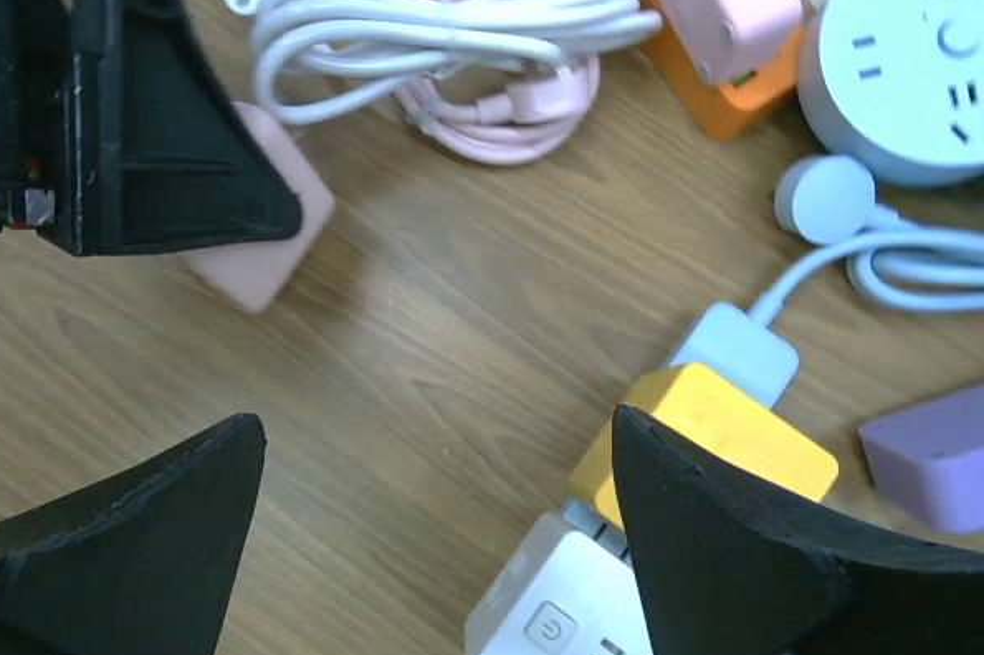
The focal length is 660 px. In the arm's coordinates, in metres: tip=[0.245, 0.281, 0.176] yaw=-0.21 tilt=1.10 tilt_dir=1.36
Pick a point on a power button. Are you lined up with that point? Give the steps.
Power button: at (551, 627)
Going straight down, the gripper lands at: (450, 458)
Error right in the image ~ 0.032 m
Error up in the image ~ -0.055 m
Image right, in the arm's axes = (cos(yaw), sin(yaw)) = (cos(-0.21), sin(-0.21)) = (0.978, -0.208)
Image up, in the arm's axes = (-sin(yaw), cos(yaw)) = (0.208, 0.978)
Move = error right * image right + error up * image up = 0.032 * (0.978, -0.208) + (-0.055) * (0.208, 0.978) = (0.020, -0.060) m
Target = tip + move = (0.245, 0.281) + (0.020, -0.060) = (0.265, 0.221) m
Length of the move = sqrt(0.020**2 + (-0.060)**2) = 0.063 m
Lined up (within 0.02 m)? 0.063 >= 0.02, so no
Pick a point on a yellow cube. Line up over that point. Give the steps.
Yellow cube: at (728, 422)
Going straight down, the gripper lands at: (450, 458)
Error right in the image ~ 0.090 m
Error up in the image ~ 0.005 m
Image right, in the arm's axes = (cos(yaw), sin(yaw)) = (cos(-0.21), sin(-0.21)) = (0.978, -0.208)
Image up, in the arm's axes = (-sin(yaw), cos(yaw)) = (0.208, 0.978)
Move = error right * image right + error up * image up = 0.090 * (0.978, -0.208) + 0.005 * (0.208, 0.978) = (0.089, -0.014) m
Target = tip + move = (0.245, 0.281) + (0.089, -0.014) = (0.334, 0.267) m
Length of the move = sqrt(0.089**2 + (-0.014)**2) = 0.090 m
Lined up before the move (within 0.02 m)? 0.090 >= 0.02, so no
